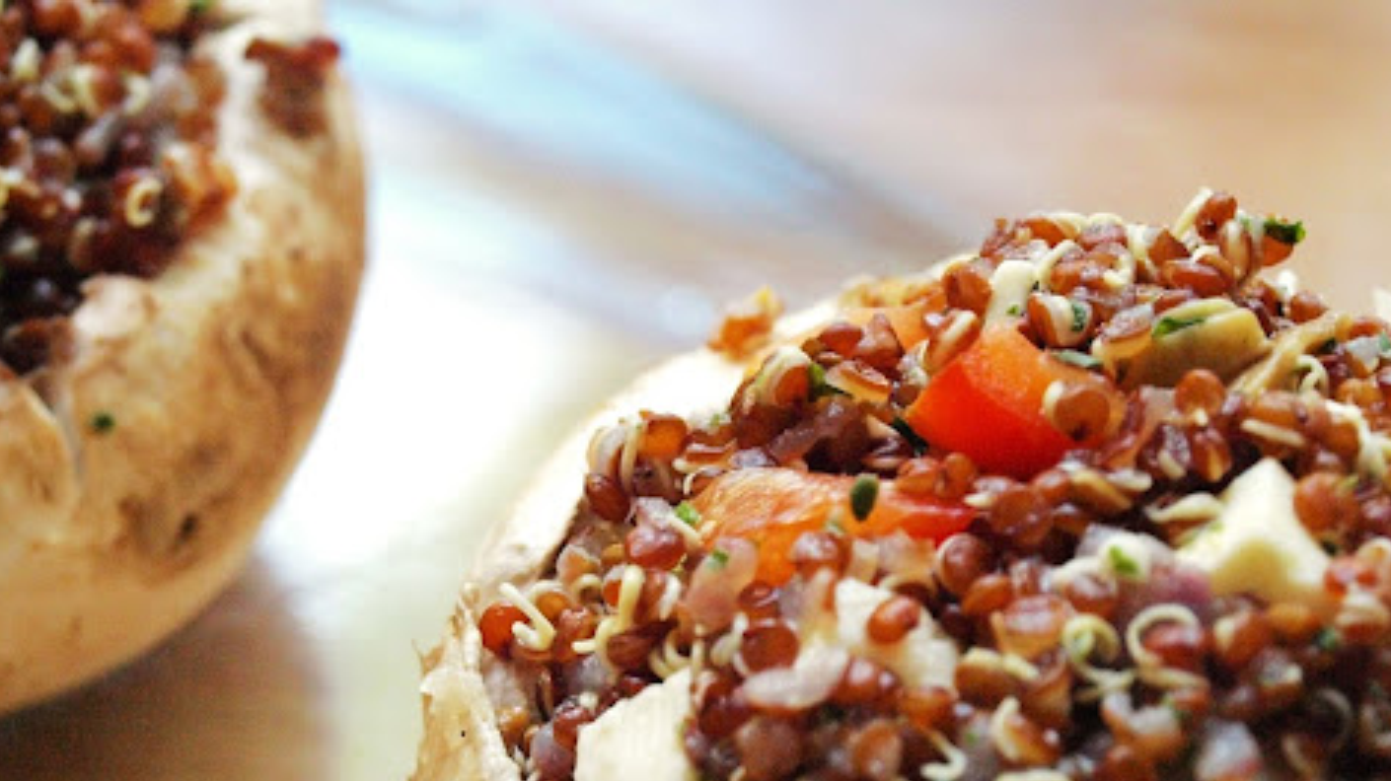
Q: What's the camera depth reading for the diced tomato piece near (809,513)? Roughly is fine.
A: about 172 mm
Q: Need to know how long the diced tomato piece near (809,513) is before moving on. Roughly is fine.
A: about 14 mm
